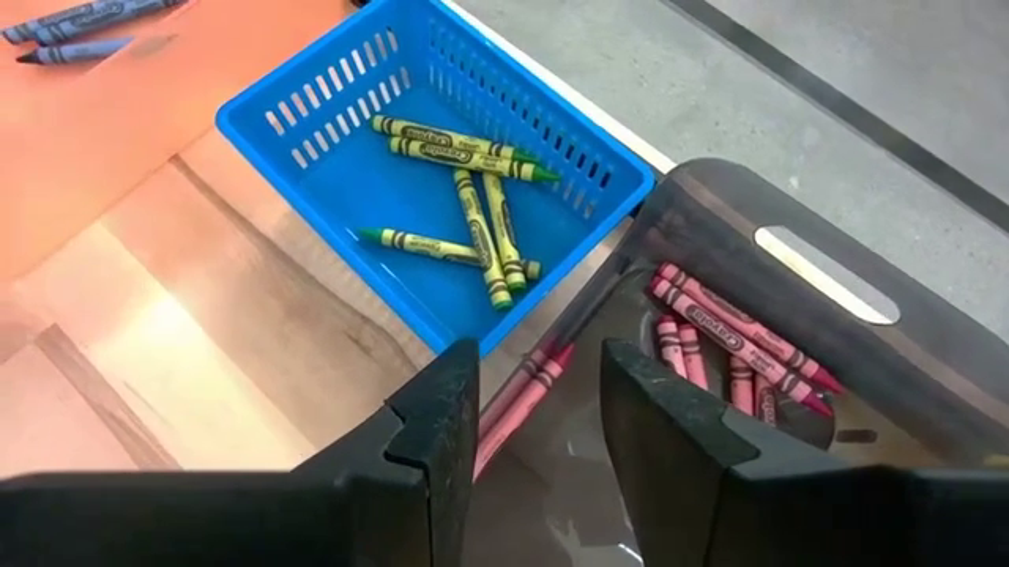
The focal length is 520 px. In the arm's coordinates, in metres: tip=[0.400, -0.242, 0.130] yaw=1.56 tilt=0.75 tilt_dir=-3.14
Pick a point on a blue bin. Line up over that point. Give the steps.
Blue bin: pixel (300, 117)
Where the gripper would land: (530, 430)
Error right in the picture ≈ -0.105 m
Error up in the picture ≈ 0.137 m
Picture right, in the arm's axes = (cos(yaw), sin(yaw)) = (cos(1.56), sin(1.56)) = (0.011, 1.000)
Picture up, in the arm's axes = (-sin(yaw), cos(yaw)) = (-1.000, 0.011)
Move = error right × picture right + error up × picture up = -0.105 × (0.011, 1.000) + 0.137 × (-1.000, 0.011) = (-0.138, -0.103) m
New position = tip + move = (0.400, -0.242) + (-0.138, -0.103) = (0.262, -0.345) m
Length of the move = √((-0.138)² + (-0.103)²) = 0.172 m
Lined up before moving (within 0.02 m)? 0.172 ≥ 0.02, so no
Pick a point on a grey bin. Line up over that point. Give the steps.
Grey bin: pixel (883, 340)
Where the gripper would land: (530, 430)
Error right in the picture ≈ 0.135 m
Error up in the picture ≈ 0.028 m
Picture right, in the arm's axes = (cos(yaw), sin(yaw)) = (cos(1.56), sin(1.56)) = (0.011, 1.000)
Picture up, in the arm's axes = (-sin(yaw), cos(yaw)) = (-1.000, 0.011)
Move = error right × picture right + error up × picture up = 0.135 × (0.011, 1.000) + 0.028 × (-1.000, 0.011) = (-0.027, 0.135) m
New position = tip + move = (0.400, -0.242) + (-0.027, 0.135) = (0.373, -0.107) m
Length of the move = √((-0.027)² + 0.135²) = 0.138 m
Lined up before moving (within 0.02 m)? 0.138 ≥ 0.02, so no
